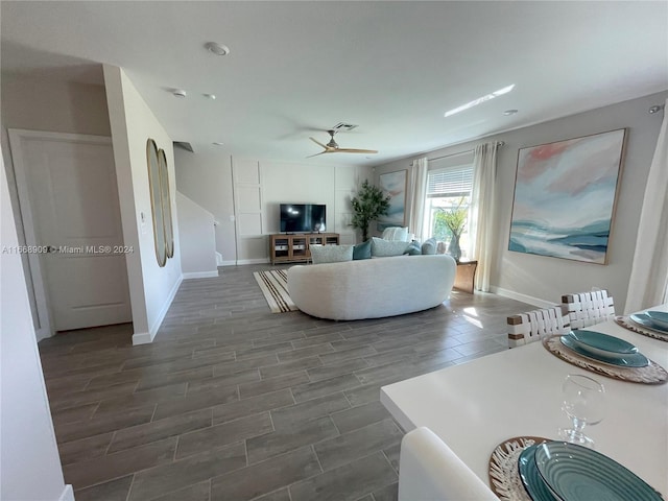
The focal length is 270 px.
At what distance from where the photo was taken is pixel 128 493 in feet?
4.31

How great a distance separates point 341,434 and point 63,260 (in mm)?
3361

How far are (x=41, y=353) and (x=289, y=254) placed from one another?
4.58 m

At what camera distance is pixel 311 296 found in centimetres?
325

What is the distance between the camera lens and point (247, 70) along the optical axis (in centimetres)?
232

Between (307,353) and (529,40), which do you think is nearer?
(529,40)

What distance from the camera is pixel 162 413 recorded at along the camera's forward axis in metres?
1.81

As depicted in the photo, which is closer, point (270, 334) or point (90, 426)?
point (90, 426)

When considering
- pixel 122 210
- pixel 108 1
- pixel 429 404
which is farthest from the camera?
pixel 122 210

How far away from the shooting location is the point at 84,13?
1.66m

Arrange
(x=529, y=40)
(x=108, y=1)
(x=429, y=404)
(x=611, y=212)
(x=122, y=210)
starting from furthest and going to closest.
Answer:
(x=611, y=212), (x=122, y=210), (x=529, y=40), (x=108, y=1), (x=429, y=404)

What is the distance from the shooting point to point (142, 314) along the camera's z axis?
2682 mm

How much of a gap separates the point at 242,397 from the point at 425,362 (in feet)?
5.17

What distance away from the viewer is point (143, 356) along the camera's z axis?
2.48 m

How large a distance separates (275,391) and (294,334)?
93 centimetres

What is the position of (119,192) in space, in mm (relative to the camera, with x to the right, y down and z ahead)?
(-1991, -538, 2482)

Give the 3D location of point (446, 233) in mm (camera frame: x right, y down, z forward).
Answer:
(2252, -346, 5367)

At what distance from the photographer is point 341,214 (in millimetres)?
7551

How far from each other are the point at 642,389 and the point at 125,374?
3132 millimetres

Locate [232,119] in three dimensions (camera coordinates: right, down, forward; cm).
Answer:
(-136, -176, 359)

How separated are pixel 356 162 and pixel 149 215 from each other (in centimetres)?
515

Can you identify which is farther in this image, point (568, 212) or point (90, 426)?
point (568, 212)

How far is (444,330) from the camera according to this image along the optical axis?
309cm
